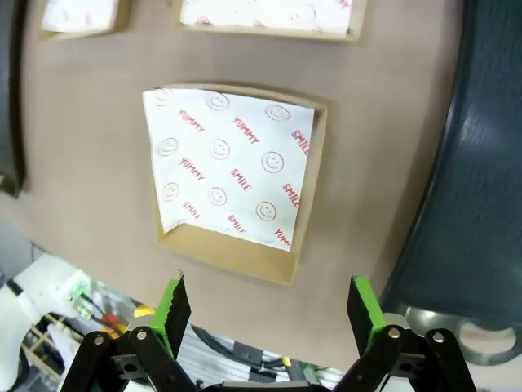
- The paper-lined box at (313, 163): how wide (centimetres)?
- Probably around 13.3 centimetres.
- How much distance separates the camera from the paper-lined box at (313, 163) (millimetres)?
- Looks like 221 millimetres.
